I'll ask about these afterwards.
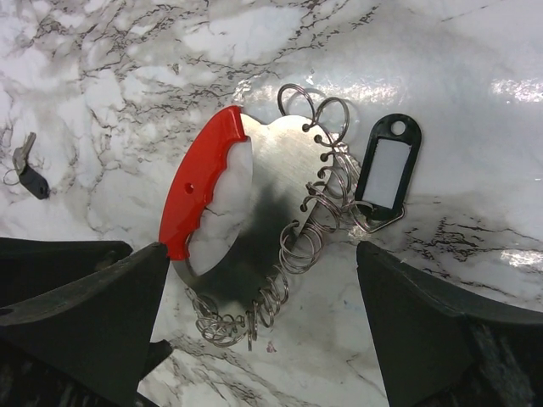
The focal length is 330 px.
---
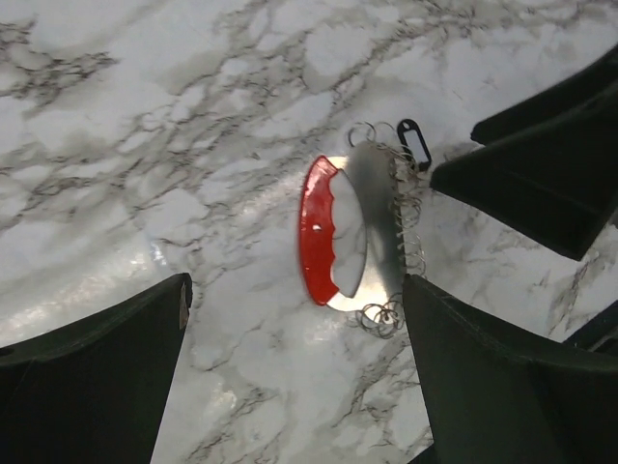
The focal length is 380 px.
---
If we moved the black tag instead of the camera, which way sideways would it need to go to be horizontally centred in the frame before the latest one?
right
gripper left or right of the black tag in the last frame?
left
